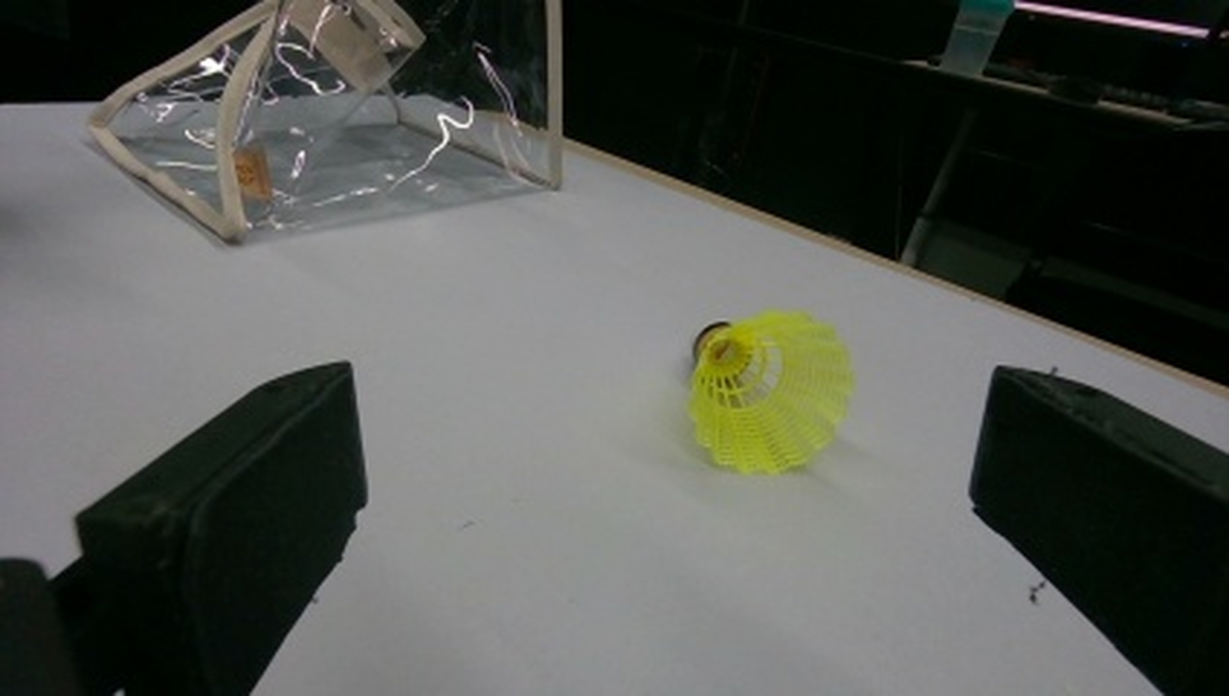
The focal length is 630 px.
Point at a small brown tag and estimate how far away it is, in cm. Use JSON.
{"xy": [250, 155], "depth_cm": 35.5}
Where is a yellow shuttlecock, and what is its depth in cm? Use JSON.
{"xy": [775, 372], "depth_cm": 26.9}
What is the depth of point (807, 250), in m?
0.47
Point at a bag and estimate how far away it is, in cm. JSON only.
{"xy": [404, 131], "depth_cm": 56.5}
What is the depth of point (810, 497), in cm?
23.8
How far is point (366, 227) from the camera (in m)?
0.38
